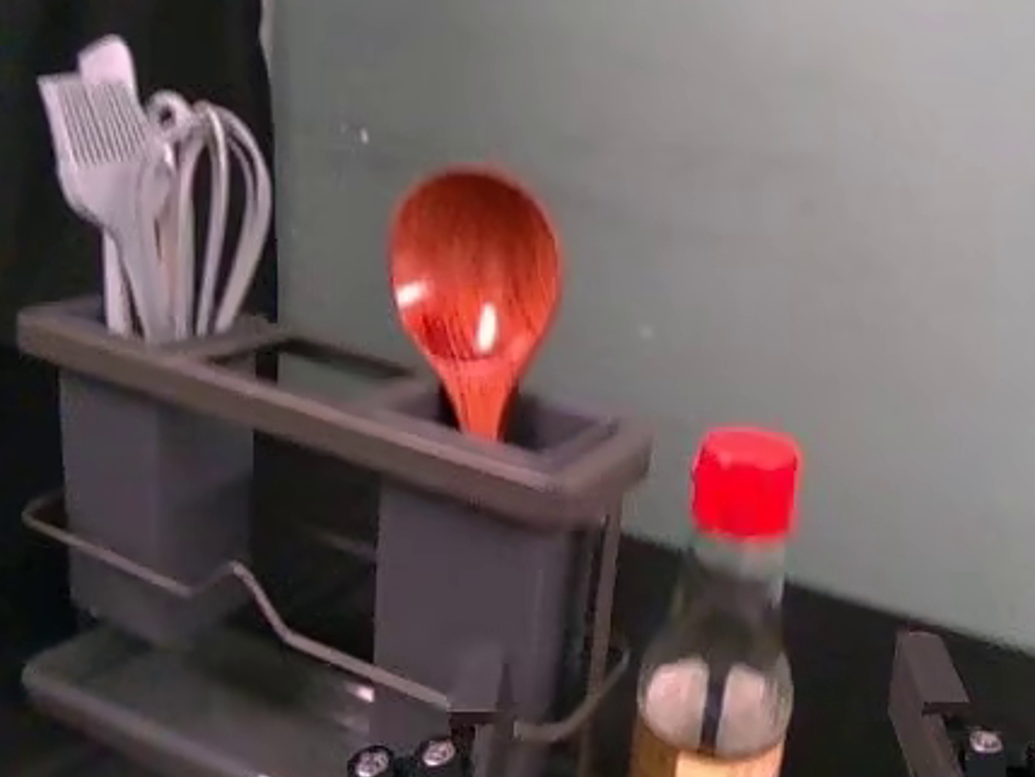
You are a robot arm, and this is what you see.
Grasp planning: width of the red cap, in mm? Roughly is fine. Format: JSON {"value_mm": 29}
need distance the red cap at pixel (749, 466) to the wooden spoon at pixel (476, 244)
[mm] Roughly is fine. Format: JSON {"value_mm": 123}
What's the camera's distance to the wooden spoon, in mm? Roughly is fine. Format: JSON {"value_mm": 320}
